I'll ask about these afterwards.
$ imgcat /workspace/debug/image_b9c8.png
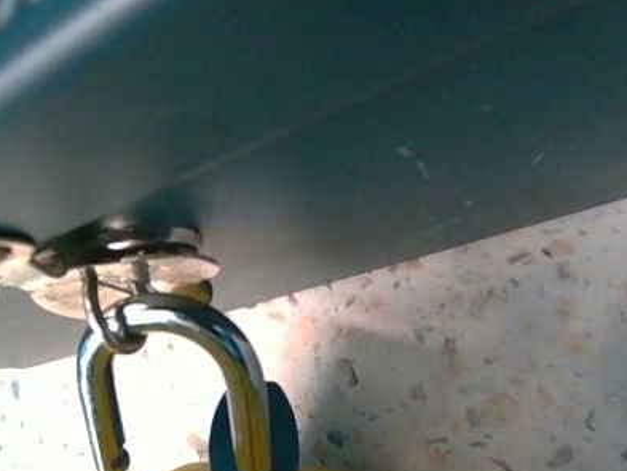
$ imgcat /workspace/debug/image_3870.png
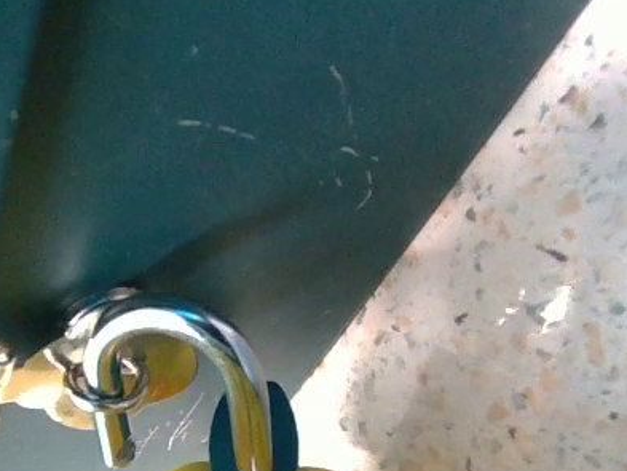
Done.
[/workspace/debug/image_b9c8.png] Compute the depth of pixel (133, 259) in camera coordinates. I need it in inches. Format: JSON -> {"value_in": 2.5}
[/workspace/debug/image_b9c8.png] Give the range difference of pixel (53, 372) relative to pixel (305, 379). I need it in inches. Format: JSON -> {"value_in": 1.1}
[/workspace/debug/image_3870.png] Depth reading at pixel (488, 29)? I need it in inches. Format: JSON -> {"value_in": 2.8}
